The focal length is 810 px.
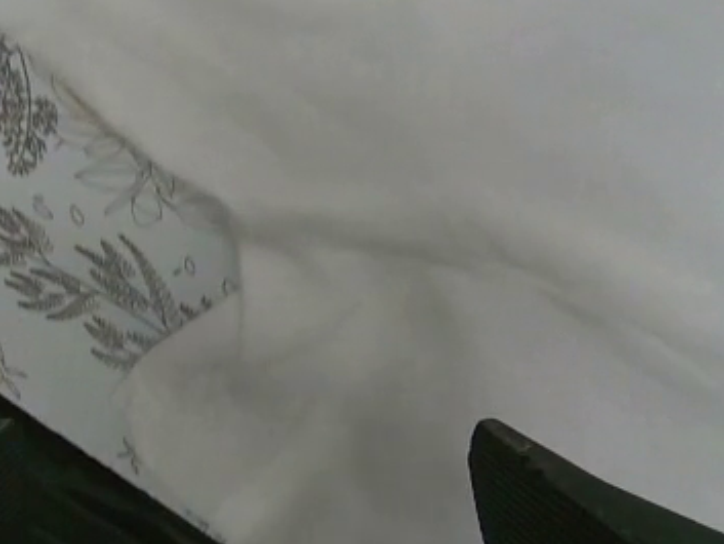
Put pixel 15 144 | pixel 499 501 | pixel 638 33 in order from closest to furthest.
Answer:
1. pixel 499 501
2. pixel 638 33
3. pixel 15 144

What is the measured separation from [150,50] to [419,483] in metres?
0.133

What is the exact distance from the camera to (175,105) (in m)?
0.204

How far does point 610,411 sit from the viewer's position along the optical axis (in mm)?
207

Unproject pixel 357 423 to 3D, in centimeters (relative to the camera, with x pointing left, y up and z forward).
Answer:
(0.1, -4.1, 21.6)

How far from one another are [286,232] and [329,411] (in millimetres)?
49

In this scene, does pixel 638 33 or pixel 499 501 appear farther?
pixel 638 33

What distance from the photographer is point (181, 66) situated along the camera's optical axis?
0.202 metres

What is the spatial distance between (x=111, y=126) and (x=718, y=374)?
0.532 ft

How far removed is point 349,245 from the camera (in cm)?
20.6

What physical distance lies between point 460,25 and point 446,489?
0.382ft

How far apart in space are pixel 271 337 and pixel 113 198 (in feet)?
0.185

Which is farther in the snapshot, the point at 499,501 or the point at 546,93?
the point at 546,93

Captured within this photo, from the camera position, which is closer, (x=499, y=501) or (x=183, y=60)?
(x=499, y=501)

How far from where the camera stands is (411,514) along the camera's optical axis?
8.65 inches

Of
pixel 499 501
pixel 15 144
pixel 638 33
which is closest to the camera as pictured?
pixel 499 501

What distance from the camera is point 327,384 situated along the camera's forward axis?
0.215 meters

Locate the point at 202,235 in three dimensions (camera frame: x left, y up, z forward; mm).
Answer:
(42, 10, 211)

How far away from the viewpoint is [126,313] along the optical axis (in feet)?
0.715

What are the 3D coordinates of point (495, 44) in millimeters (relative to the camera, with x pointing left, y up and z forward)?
(-29, 51, 193)

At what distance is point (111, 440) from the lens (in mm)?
227

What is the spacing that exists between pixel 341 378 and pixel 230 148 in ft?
0.217

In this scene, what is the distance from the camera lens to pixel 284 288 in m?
0.211
